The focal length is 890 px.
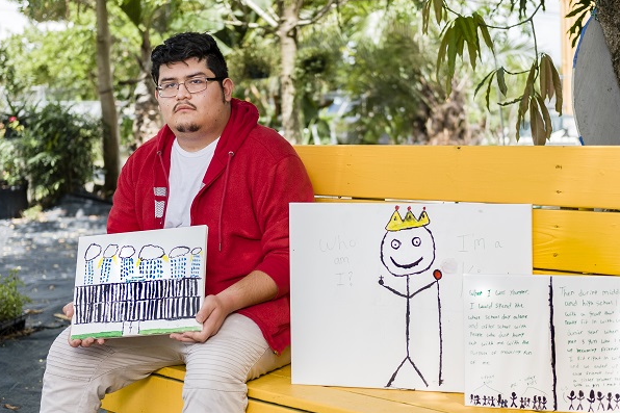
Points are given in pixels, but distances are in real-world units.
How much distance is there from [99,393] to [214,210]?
66cm

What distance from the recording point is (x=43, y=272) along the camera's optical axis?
8654 millimetres

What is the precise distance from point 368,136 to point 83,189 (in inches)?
282

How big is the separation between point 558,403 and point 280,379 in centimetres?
80

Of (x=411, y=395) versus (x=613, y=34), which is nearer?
(x=411, y=395)

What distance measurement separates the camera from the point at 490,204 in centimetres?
248

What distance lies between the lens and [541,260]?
247 centimetres

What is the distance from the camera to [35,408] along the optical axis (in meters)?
4.27

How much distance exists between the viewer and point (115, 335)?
2542 mm

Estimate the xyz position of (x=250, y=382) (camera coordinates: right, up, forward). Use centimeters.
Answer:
(-17, -51, 256)

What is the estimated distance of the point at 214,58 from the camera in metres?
2.86

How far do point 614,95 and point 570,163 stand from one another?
30.5 inches

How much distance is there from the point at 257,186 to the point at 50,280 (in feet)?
19.4

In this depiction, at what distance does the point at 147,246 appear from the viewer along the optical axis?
264 centimetres

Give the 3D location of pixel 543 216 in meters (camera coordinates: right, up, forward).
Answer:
(0.65, -0.03, 2.46)

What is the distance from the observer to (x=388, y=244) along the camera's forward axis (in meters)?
2.55

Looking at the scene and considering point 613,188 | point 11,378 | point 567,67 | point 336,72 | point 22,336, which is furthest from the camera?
point 567,67

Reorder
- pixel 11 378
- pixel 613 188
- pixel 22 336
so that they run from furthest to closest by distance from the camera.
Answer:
pixel 22 336
pixel 11 378
pixel 613 188

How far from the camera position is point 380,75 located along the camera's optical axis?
17.6 m

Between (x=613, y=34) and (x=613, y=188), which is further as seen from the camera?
(x=613, y=34)

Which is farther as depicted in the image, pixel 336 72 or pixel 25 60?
pixel 25 60

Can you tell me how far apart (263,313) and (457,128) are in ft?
46.8

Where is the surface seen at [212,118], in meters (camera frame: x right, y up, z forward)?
(-0.31, 0.29, 2.87)
